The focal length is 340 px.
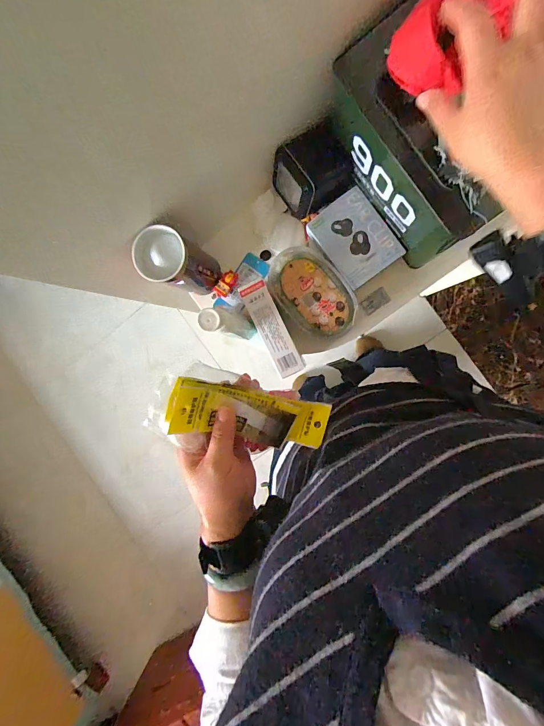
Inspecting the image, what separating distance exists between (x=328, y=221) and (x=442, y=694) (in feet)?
1.64

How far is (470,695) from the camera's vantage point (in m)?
0.14

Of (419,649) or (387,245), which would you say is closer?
(419,649)

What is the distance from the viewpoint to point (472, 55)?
258 millimetres

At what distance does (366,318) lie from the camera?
53.5cm

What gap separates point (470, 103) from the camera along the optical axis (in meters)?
0.27

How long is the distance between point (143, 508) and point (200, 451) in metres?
1.61

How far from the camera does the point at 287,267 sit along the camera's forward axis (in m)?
0.52

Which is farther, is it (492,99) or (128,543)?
(128,543)

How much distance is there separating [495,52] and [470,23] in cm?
3.0

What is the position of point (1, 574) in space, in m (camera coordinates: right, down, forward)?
(-0.994, 0.778, 1.255)

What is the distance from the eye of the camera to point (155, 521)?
1703mm

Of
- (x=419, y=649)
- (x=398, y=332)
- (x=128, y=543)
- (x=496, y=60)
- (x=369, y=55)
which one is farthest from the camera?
(x=128, y=543)

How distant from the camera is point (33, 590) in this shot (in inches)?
54.88

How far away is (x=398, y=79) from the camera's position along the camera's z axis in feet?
1.12

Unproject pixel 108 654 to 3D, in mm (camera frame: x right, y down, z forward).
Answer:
(-710, 1263, 1476)

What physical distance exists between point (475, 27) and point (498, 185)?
11.2 centimetres

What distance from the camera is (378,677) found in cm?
15.4

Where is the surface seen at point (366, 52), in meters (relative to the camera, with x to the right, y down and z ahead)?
(0.108, -0.351, 0.386)

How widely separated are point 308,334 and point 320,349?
3.1 cm

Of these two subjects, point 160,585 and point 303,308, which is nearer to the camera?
point 303,308

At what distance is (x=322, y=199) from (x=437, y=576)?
0.48 m

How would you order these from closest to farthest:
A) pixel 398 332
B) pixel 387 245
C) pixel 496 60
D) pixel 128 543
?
pixel 496 60 < pixel 387 245 < pixel 398 332 < pixel 128 543
